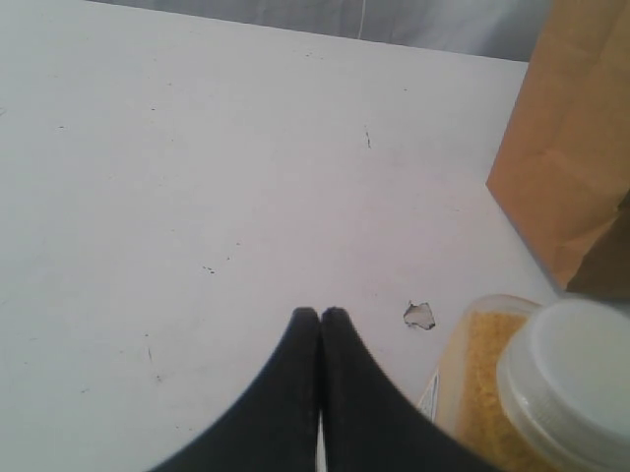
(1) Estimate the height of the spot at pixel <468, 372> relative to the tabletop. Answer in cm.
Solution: 12 cm
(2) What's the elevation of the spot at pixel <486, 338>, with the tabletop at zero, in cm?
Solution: 13 cm
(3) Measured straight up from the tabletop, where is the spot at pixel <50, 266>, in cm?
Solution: 0 cm
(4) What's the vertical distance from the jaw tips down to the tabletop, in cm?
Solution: 15 cm
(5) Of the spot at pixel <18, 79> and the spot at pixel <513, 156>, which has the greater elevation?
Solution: the spot at pixel <513, 156>
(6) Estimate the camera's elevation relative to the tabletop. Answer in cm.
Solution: 25 cm
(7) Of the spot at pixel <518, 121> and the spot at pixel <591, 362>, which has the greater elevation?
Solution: the spot at pixel <591, 362>
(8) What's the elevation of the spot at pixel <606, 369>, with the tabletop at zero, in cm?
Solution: 16 cm
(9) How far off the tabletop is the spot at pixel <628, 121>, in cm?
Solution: 14 cm
